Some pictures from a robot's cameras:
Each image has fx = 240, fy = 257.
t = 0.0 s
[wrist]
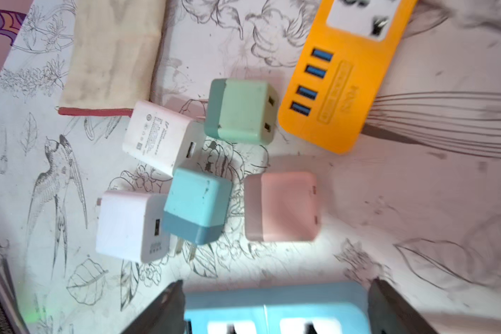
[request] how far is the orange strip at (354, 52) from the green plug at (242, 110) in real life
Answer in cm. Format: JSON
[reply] {"value_cm": 7.8}
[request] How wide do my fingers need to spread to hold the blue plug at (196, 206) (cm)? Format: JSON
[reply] {"value_cm": 4.6}
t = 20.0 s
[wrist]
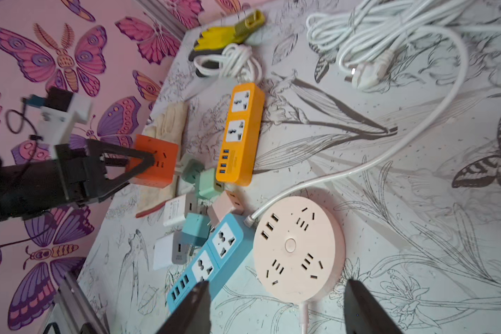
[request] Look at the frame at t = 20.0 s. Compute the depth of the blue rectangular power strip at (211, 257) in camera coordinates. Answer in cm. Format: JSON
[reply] {"value_cm": 33.3}
